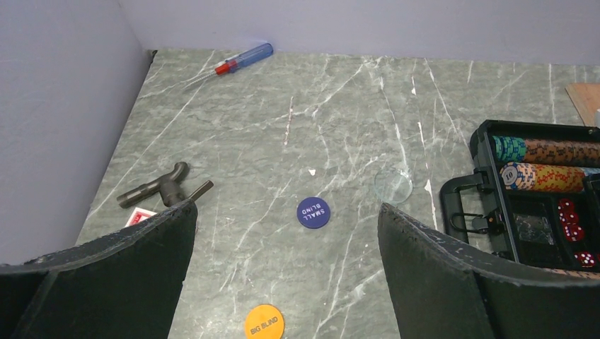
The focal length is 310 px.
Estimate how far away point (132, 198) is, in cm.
44.0
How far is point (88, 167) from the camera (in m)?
0.472
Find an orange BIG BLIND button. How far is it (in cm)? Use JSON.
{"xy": [263, 323], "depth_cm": 37.1}
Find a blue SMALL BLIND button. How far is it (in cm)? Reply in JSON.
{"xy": [313, 212], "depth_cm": 44.0}
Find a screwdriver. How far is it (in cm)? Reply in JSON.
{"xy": [243, 58], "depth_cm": 58.1}
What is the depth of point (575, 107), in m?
0.537
